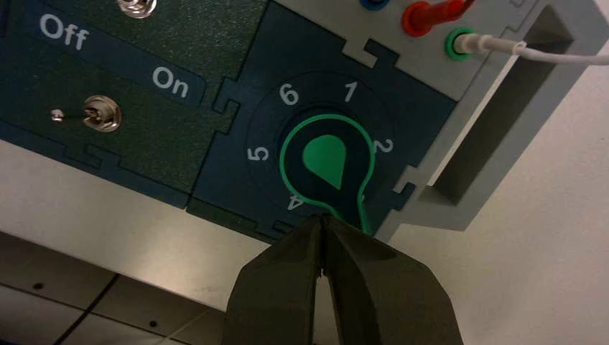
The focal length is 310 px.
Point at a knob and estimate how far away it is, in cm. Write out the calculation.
Location: (327, 162)
Edges: (317, 204), (358, 124)
Apparent size = sqrt((358 - 317)^2 + (204 - 124)^2) = 90 px
Actual size: about 4.0 cm
Depth = focal length * actual size / apparent size = 310 * 4.0 / 90 = 13.8 cm
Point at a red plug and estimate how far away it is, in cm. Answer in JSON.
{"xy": [424, 16], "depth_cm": 12.2}
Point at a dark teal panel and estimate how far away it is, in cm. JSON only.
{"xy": [237, 151], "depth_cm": 15.1}
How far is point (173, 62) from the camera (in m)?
0.14
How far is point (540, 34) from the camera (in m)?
0.15
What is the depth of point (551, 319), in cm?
32.7
